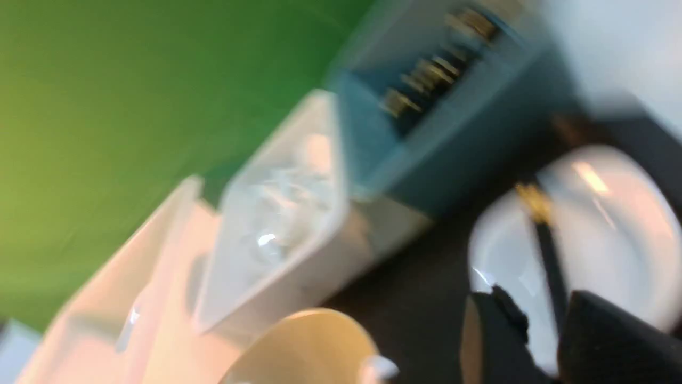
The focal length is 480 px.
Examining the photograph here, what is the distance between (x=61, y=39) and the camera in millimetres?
572

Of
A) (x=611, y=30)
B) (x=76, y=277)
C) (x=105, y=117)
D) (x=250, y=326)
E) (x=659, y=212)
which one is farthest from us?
(x=76, y=277)

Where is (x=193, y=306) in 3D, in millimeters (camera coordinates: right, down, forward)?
(-172, 116, 528)

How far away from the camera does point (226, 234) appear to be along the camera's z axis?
61.2 cm

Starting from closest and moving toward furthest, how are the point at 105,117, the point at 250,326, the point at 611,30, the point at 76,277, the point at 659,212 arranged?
the point at 659,212, the point at 611,30, the point at 250,326, the point at 105,117, the point at 76,277

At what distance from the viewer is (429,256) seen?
1.422 ft

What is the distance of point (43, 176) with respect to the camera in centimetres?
67.5

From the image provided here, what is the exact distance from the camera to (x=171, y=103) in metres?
0.640

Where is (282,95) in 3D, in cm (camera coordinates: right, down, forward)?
(-9.3, -14.3, 65.5)

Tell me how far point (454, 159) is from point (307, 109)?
0.305m

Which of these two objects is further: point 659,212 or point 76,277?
point 76,277

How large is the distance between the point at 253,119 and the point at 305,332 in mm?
377

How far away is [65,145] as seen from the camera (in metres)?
0.654

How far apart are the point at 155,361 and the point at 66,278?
45.1cm

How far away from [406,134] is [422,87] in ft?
0.225

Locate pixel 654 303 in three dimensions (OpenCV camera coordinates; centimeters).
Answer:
(14.6, 5.0, 23.4)

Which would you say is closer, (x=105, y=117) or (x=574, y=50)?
(x=574, y=50)

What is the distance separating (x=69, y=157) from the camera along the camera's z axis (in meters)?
0.664

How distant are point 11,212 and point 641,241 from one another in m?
0.782

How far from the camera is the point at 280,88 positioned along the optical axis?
649 millimetres

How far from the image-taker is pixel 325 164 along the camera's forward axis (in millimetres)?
581

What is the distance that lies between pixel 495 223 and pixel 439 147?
0.076 metres

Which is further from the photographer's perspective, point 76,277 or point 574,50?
point 76,277
